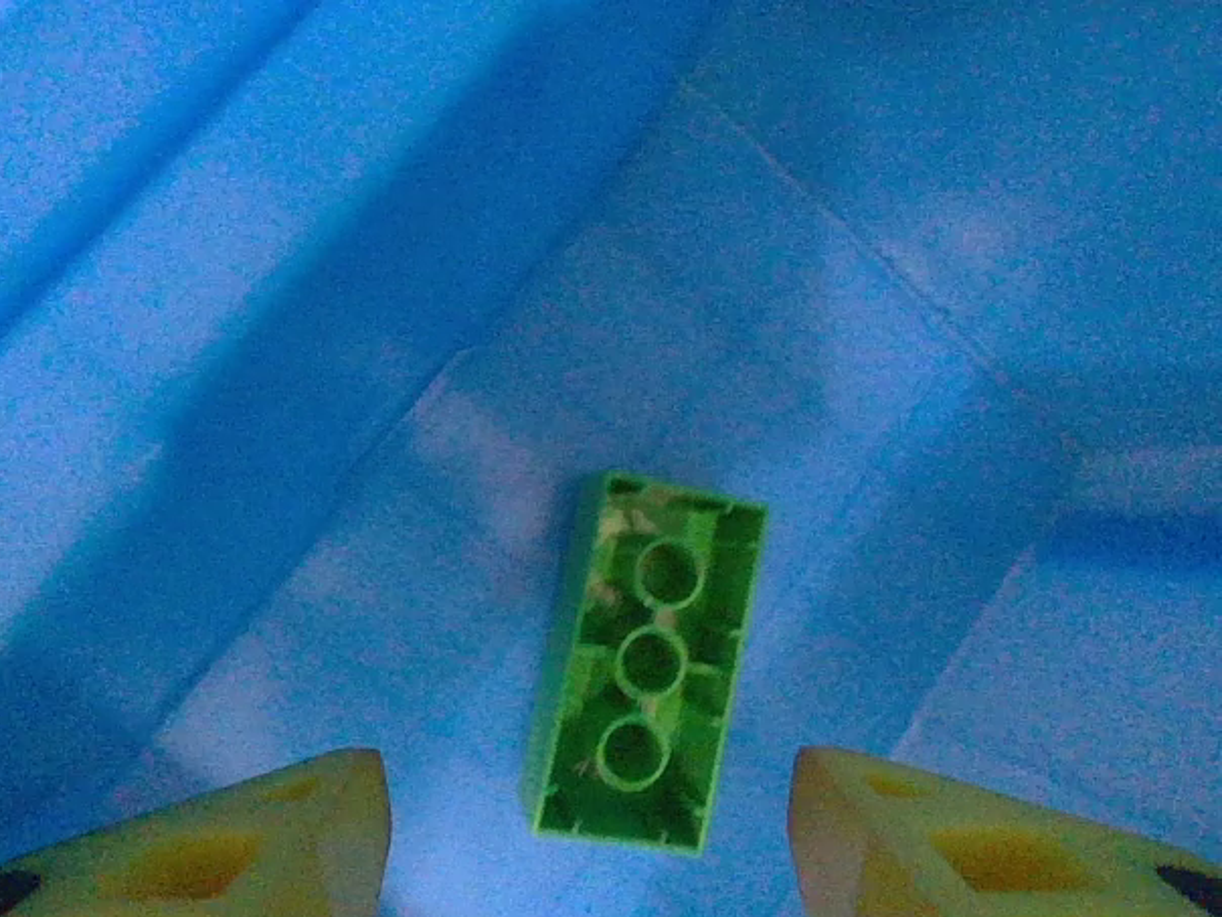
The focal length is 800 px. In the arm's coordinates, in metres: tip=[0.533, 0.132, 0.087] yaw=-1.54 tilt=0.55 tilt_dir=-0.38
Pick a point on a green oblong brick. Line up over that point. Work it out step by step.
Green oblong brick: pixel (646, 656)
Where the gripper would land: (511, 683)
Error right in the picture ≈ 0.023 m
Error up in the picture ≈ 0.006 m
Picture right, in the arm's axes = (cos(yaw), sin(yaw)) = (cos(-1.54), sin(-1.54)) = (0.031, -1.000)
Picture up, in the arm's axes = (-sin(yaw), cos(yaw)) = (1.000, 0.031)
Move = error right × picture right + error up × picture up = 0.023 × (0.031, -1.000) + 0.006 × (1.000, 0.031) = (0.007, -0.023) m
Goal = tip + move = (0.533, 0.132) + (0.007, -0.023) = (0.540, 0.109) m
Distance to move = √(0.007² + (-0.023)²) = 0.024 m
Lined up to begin with (within 0.02 m)? 0.024 ≥ 0.02, so no
